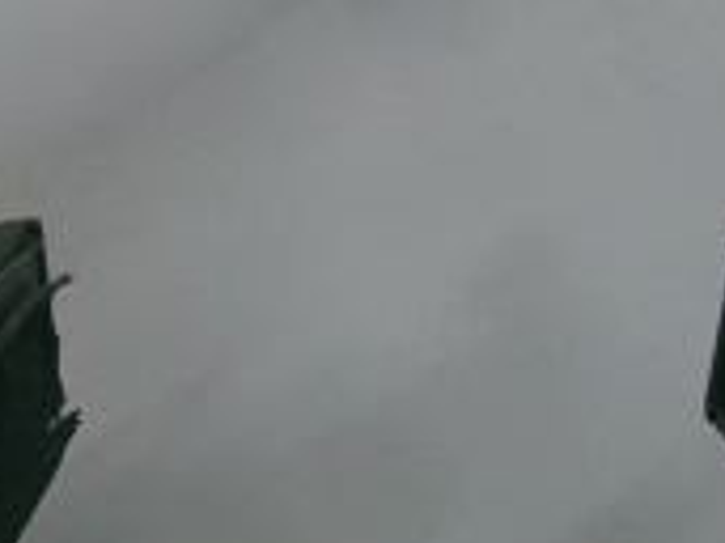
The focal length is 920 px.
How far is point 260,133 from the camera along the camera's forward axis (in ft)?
0.505

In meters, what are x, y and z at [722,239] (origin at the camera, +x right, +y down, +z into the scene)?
(0.061, -0.005, 0.158)

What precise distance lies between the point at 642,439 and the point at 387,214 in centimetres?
5.2

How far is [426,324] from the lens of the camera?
0.140m

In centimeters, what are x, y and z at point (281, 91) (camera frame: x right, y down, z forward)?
(-1.4, -3.1, 15.9)

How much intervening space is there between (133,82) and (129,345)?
4.9 cm

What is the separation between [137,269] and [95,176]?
0.73 inches

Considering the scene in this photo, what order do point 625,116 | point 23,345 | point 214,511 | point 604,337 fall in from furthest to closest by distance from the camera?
point 625,116, point 604,337, point 214,511, point 23,345

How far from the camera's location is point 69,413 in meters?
0.122

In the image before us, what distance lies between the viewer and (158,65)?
0.158 meters

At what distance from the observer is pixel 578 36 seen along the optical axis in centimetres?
17.7

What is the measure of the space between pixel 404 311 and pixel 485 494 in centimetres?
3.0

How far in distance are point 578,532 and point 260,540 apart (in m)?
0.044

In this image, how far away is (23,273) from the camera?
0.294 feet

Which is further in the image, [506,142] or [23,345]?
[506,142]

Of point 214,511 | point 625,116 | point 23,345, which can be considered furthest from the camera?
point 625,116

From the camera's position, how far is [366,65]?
0.165m

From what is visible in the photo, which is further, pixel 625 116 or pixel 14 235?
pixel 625 116

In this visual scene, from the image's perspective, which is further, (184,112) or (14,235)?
(184,112)

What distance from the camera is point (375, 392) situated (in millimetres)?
133

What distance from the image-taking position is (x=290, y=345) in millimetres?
135

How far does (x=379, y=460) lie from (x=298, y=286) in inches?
1.16

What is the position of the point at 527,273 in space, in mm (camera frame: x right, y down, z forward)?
(26, 0, 148)
